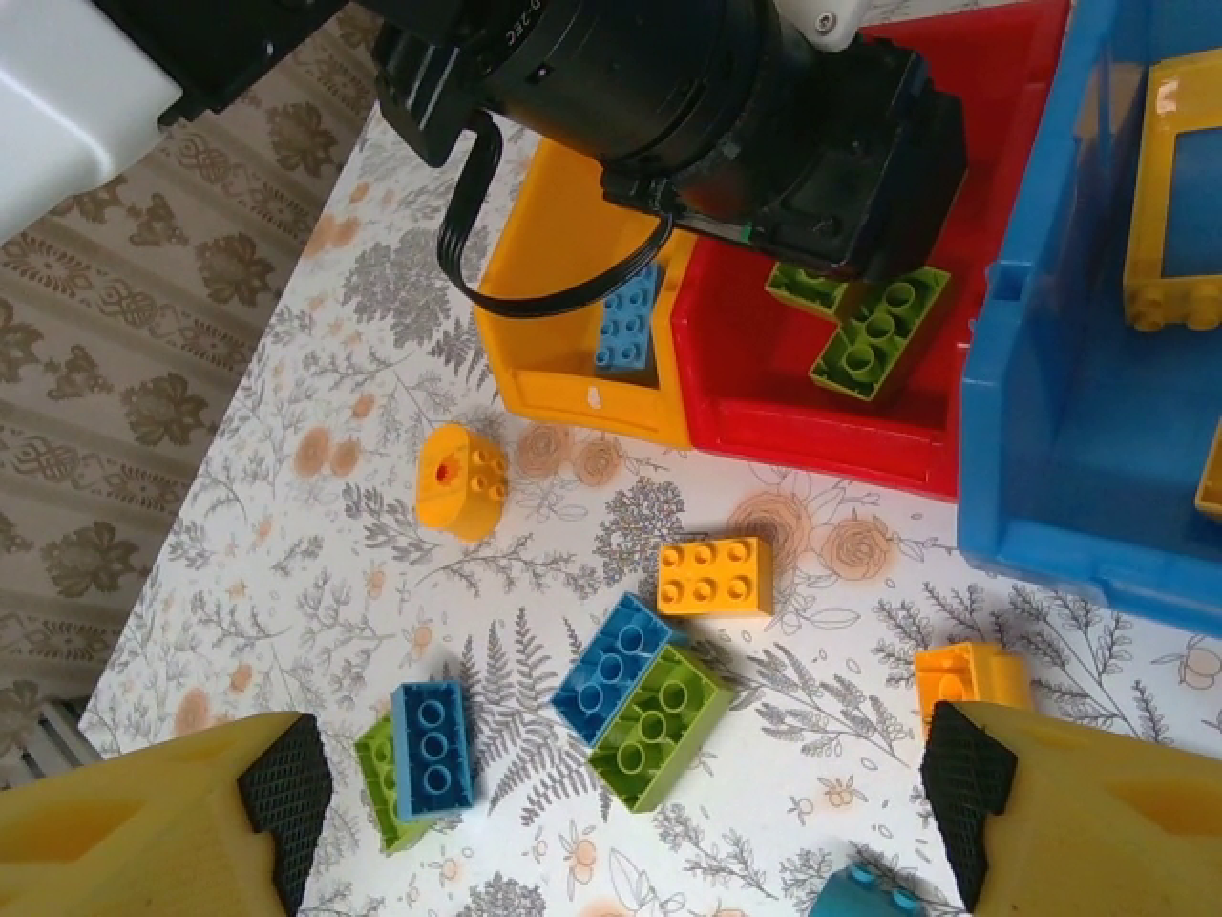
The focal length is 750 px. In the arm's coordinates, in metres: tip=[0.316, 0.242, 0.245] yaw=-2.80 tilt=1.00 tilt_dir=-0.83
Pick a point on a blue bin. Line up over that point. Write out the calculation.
Blue bin: at (1093, 415)
Where the gripper would land: (948, 784)
Gap right in the image ≈ 0.078 m
Gap up in the image ≈ 0.126 m
Image right, in the arm's axes = (cos(yaw), sin(yaw)) = (cos(-2.80), sin(-2.80)) = (-0.942, -0.335)
Image up, in the arm's axes = (-sin(yaw), cos(yaw)) = (0.335, -0.942)
Move = gap right × image right + gap up × image up = 0.078 × (-0.942, -0.335) + 0.126 × (0.335, -0.942) = (-0.031, -0.145) m
New position = tip + move = (0.316, 0.242) + (-0.031, -0.145) = (0.285, 0.097) m
Distance to move = √((-0.031)² + (-0.145)²) = 0.148 m
Already lined up (within 0.02 m)? 0.148 ≥ 0.02, so no
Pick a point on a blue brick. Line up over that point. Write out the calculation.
Blue brick: at (426, 707)
Where the gripper would land: (948, 784)
Gap right in the image ≈ -0.243 m
Gap up in the image ≈ 0.044 m
Image right, in the arm's axes = (cos(yaw), sin(yaw)) = (cos(-2.80), sin(-2.80)) = (-0.942, -0.335)
Image up, in the arm's axes = (-sin(yaw), cos(yaw)) = (0.335, -0.942)
Move = gap right × image right + gap up × image up = -0.243 × (-0.942, -0.335) + 0.044 × (0.335, -0.942) = (0.244, 0.040) m
New position = tip + move = (0.316, 0.242) + (0.244, 0.040) = (0.560, 0.282) m
Distance to move = √(0.244² + 0.040²) = 0.247 m
Already lined up (within 0.02 m)? 0.247 ≥ 0.02, so no
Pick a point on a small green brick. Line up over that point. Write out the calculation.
Small green brick: at (676, 705)
Where the gripper would land: (948, 784)
Gap right in the image ≈ -0.102 m
Gap up in the image ≈ 0.035 m
Image right, in the arm's axes = (cos(yaw), sin(yaw)) = (cos(-2.80), sin(-2.80)) = (-0.942, -0.335)
Image up, in the arm's axes = (-sin(yaw), cos(yaw)) = (0.335, -0.942)
Move = gap right × image right + gap up × image up = -0.102 × (-0.942, -0.335) + 0.035 × (0.335, -0.942) = (0.108, 0.001) m
New position = tip + move = (0.316, 0.242) + (0.108, 0.001) = (0.424, 0.243) m
Distance to move = √(0.108² + 0.001²) = 0.108 m
Already lined up (within 0.02 m)? 0.108 ≥ 0.02, so no
